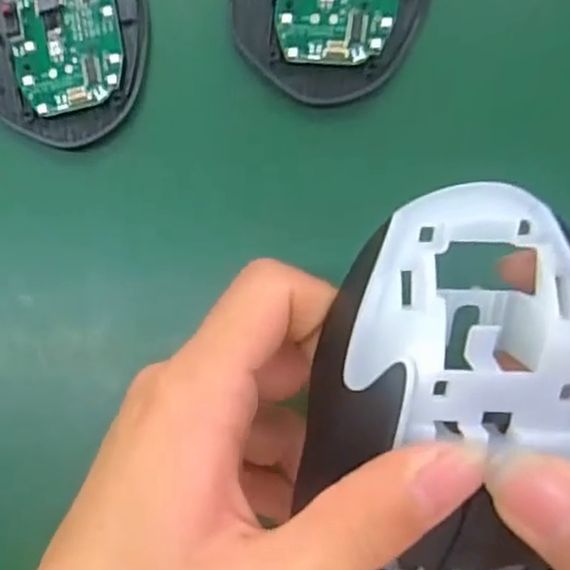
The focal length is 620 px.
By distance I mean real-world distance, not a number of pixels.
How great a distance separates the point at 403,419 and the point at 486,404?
0.064ft

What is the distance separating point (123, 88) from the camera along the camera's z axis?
0.265m

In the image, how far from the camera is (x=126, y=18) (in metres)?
0.271

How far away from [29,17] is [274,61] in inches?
4.01

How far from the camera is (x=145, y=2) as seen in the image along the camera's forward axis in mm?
274

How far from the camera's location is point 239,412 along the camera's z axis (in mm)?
149

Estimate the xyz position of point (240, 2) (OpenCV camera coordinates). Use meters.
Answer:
(-0.021, -0.109, 0.275)

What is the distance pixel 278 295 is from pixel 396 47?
148 millimetres

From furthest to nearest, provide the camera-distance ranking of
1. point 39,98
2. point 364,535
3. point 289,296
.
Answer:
point 39,98, point 289,296, point 364,535

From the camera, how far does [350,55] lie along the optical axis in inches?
10.45

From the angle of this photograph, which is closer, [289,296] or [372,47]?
[289,296]

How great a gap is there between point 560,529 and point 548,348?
0.040 metres

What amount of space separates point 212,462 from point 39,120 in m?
0.186

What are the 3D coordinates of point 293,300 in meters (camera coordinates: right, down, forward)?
(0.001, 0.005, 0.164)

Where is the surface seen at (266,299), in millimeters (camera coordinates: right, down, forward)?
(-5, 5, 159)

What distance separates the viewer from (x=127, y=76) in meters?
0.266

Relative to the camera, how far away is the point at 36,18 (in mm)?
266

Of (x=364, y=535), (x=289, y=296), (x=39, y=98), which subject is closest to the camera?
(x=364, y=535)

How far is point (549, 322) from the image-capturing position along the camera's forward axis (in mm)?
153

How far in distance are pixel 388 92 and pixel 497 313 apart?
134mm

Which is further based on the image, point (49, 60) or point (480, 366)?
point (49, 60)

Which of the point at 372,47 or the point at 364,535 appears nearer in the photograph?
the point at 364,535

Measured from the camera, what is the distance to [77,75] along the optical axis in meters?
0.264
